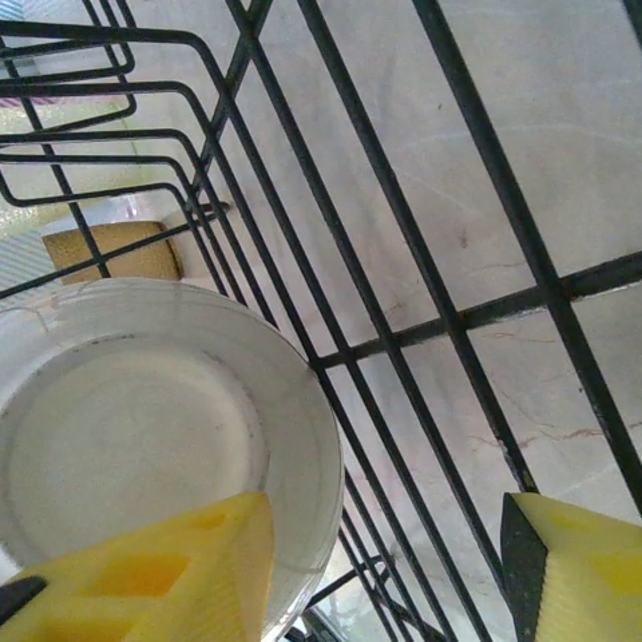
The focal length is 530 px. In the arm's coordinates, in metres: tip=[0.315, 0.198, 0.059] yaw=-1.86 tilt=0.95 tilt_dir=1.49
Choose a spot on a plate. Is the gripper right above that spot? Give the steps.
Plate: at (125, 404)
Going straight down, the gripper lands at: (570, 399)
Error right in the picture ≈ -0.055 m
Error up in the picture ≈ 0.002 m
Picture right, in the arm's axes = (cos(yaw), sin(yaw)) = (cos(-1.86), sin(-1.86)) = (-0.285, -0.958)
Picture up, in the arm's axes = (-sin(yaw), cos(yaw)) = (0.958, -0.285)
Move = error right · picture right + error up · picture up = -0.055 · (-0.285, -0.958) + 0.002 · (0.958, -0.285) = (0.018, 0.052) m
New position = tip + move = (0.315, 0.198) + (0.018, 0.052) = (0.333, 0.250) m
Length of the move = √(0.018² + 0.052²) = 0.055 m
Lined up (within 0.02 m)? 0.055 ≥ 0.02, so no
